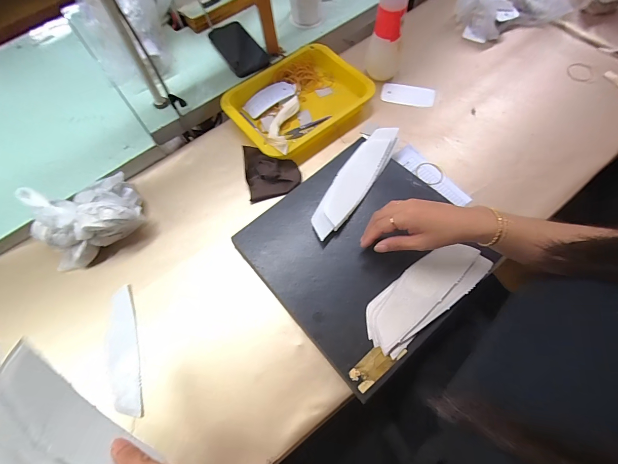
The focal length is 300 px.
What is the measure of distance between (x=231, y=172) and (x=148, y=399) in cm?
37.8

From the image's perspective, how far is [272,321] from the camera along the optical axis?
457mm

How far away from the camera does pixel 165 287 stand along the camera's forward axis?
1.603 ft

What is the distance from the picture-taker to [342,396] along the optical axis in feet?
1.347

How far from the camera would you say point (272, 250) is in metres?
0.470

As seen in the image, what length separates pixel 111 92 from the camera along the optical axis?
62.8 centimetres

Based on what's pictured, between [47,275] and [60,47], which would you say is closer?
[47,275]

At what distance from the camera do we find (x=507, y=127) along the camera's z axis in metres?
0.571

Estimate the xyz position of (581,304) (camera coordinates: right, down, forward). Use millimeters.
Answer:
(212, 56, 236)

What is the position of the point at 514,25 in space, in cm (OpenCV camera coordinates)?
(44.6, -44.8, 65.5)

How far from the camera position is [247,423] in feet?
1.309

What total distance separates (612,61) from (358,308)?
722 millimetres

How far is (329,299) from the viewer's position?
1.443ft

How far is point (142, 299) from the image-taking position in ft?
1.574

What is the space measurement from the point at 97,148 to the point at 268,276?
41.6 cm

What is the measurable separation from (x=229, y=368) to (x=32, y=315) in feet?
1.066

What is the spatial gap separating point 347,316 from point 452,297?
0.480 feet

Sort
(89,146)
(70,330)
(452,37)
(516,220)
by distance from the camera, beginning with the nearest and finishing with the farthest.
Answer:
(516,220) → (70,330) → (89,146) → (452,37)

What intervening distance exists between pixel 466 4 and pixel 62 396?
0.956m

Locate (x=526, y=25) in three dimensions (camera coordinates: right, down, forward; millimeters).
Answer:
(472, -450, 658)

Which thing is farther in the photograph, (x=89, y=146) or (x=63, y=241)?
(x=89, y=146)

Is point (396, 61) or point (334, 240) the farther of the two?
point (396, 61)

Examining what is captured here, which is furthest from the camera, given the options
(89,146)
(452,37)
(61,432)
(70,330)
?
(452,37)
